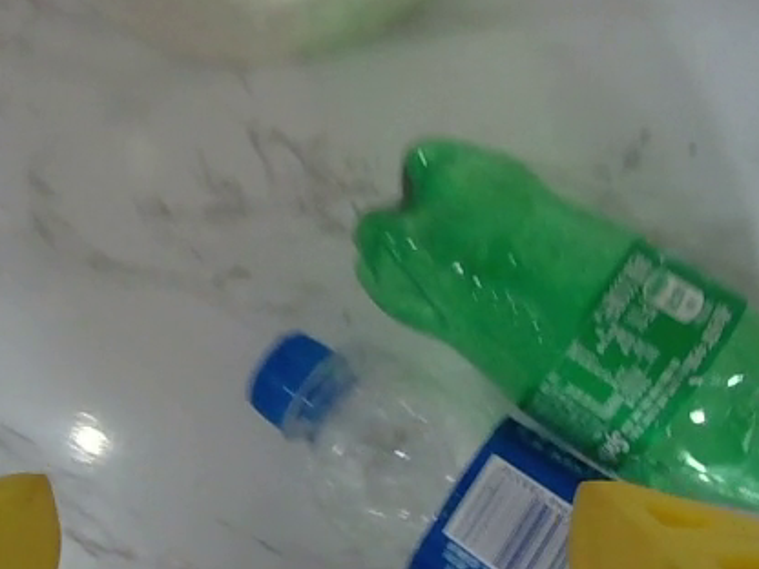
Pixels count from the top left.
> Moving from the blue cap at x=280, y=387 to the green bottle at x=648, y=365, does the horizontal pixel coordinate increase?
yes
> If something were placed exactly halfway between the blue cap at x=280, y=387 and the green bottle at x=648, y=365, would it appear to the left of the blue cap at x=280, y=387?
no
